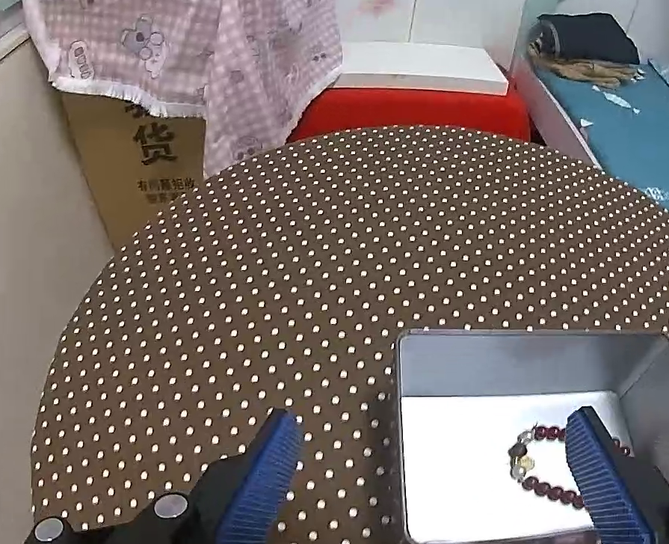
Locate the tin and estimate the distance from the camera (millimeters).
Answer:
(531, 346), 204 millimeters

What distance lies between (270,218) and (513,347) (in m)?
0.217

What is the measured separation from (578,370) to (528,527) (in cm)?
9.0

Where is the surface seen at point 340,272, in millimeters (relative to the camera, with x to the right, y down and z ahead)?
(4, 0, 319)

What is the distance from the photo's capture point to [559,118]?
1.133 meters

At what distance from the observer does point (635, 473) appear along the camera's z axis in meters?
0.073

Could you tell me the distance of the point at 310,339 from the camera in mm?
282

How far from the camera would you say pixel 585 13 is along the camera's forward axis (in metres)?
1.276

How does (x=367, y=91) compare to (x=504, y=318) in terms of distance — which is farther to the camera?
(x=367, y=91)

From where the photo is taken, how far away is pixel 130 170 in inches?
39.55

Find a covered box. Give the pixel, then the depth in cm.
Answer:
(173, 43), 73.3 cm

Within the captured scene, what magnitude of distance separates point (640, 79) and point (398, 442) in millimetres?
1700

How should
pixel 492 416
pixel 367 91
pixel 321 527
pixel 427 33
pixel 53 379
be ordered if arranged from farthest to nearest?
pixel 427 33
pixel 367 91
pixel 53 379
pixel 492 416
pixel 321 527

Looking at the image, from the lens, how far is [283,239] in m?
0.341

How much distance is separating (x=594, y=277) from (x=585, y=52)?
48.59 inches

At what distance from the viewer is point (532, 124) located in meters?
1.345

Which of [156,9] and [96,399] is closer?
[96,399]

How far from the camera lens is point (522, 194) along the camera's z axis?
37.4cm

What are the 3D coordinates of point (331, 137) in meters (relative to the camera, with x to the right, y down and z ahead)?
(-0.006, -0.129, 0.435)
